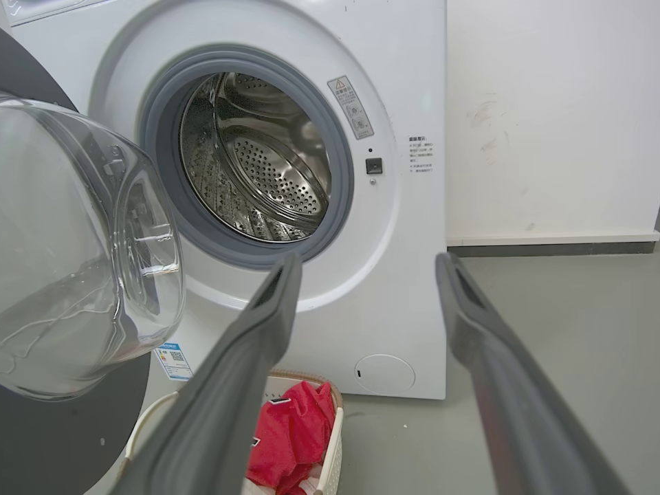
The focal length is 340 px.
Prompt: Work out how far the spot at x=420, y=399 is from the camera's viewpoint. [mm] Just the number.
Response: 686

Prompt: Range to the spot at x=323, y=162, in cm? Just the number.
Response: 88.8

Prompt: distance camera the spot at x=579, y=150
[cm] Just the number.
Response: 89.7

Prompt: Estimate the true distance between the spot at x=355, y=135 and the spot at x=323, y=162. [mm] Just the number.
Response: 432

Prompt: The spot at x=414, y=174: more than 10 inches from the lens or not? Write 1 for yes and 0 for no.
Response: 1

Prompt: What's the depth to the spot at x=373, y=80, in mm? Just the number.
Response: 409

